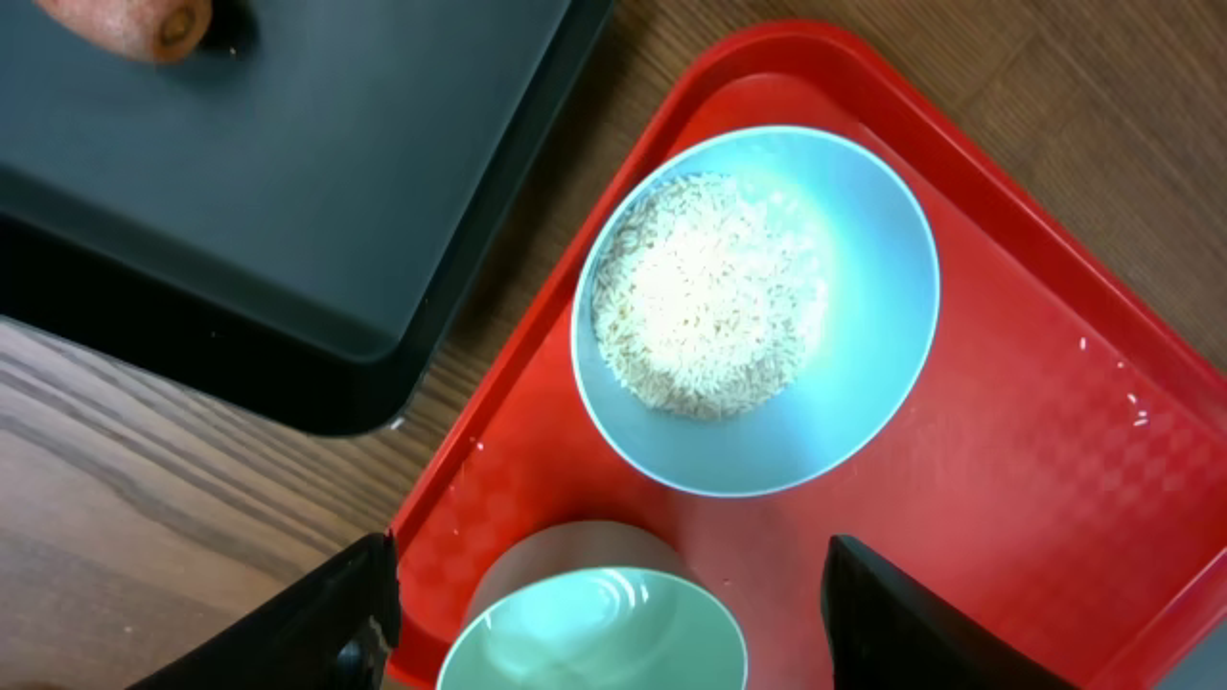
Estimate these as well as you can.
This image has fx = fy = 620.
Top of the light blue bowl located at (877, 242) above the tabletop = 49 mm
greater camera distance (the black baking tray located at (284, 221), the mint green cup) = The mint green cup
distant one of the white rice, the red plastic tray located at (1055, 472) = The red plastic tray
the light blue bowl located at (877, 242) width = 119 mm
